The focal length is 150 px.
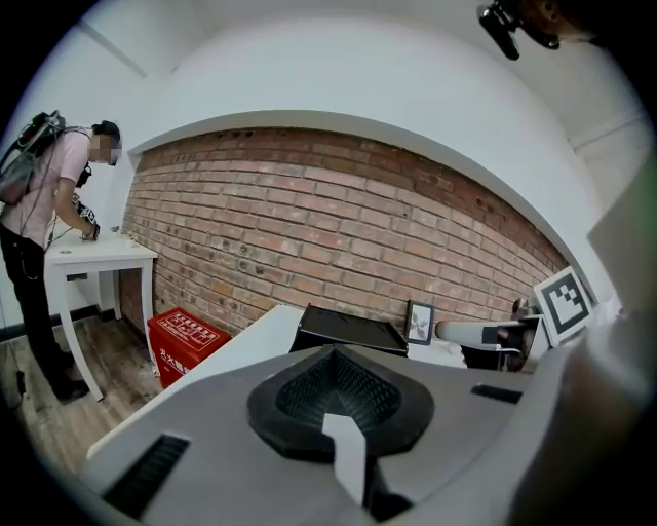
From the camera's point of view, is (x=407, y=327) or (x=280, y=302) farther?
(x=280, y=302)

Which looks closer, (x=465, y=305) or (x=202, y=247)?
(x=465, y=305)

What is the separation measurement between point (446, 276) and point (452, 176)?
423mm

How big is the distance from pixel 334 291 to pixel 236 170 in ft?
2.168

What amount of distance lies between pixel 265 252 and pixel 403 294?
0.538 metres

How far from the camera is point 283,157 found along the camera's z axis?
0.539 m

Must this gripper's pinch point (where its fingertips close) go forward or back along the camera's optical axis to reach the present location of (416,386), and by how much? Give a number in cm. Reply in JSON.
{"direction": "back", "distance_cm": 5.6}

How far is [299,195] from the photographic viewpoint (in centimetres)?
54.1

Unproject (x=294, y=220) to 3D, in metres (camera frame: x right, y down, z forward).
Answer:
(-0.131, -0.160, 0.546)

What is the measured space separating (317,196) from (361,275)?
1.079 ft

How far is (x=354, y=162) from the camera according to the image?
52.3 centimetres

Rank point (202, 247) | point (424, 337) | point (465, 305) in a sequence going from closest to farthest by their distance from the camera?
1. point (424, 337)
2. point (465, 305)
3. point (202, 247)

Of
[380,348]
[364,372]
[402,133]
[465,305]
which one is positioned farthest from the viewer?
[465,305]

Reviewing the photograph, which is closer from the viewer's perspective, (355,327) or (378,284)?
(355,327)

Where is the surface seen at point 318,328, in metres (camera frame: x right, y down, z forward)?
(-0.024, 0.137, 0.315)

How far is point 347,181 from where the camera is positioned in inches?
20.79

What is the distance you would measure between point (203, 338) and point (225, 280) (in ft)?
0.833

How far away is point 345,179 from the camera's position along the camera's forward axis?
52.8 centimetres

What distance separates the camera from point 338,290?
0.545 metres

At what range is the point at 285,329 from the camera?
0.401 m

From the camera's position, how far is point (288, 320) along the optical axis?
0.460 meters

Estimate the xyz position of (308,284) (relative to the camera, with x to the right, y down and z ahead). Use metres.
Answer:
(-0.078, 0.073, 0.551)

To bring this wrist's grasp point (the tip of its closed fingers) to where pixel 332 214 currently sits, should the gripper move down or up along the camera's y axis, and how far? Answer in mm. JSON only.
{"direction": "up", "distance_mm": 231}

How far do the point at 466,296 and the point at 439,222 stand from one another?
329 mm

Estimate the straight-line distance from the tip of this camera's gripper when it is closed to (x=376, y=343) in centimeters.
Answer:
24.5

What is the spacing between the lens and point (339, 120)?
414 millimetres

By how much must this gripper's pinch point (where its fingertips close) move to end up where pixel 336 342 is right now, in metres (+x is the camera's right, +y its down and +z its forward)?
(0.004, 0.103, 0.177)
